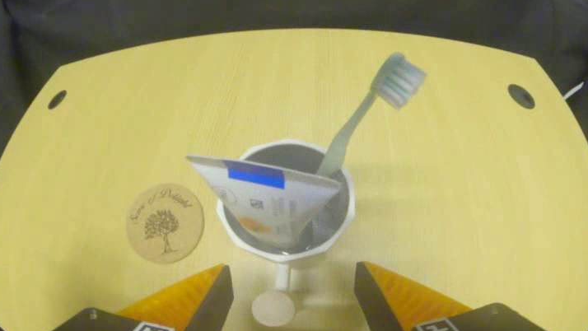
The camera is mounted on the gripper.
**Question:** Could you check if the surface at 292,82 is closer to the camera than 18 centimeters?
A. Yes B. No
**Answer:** B

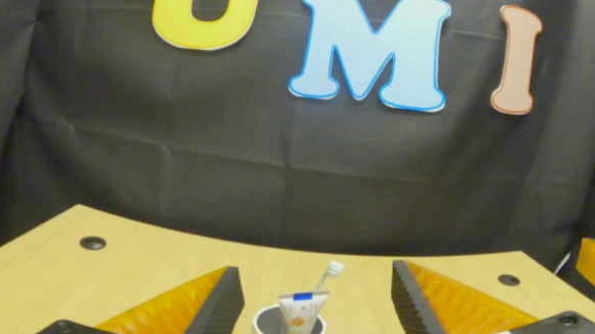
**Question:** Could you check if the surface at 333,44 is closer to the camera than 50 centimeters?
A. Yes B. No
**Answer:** B

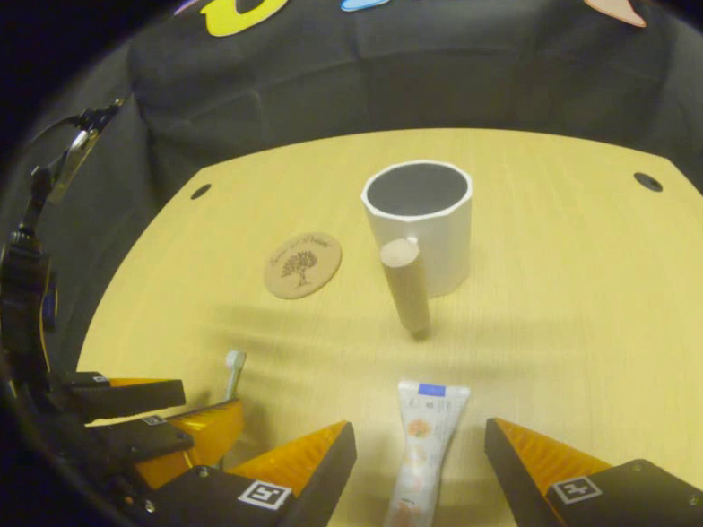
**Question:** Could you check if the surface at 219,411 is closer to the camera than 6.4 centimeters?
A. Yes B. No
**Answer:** B

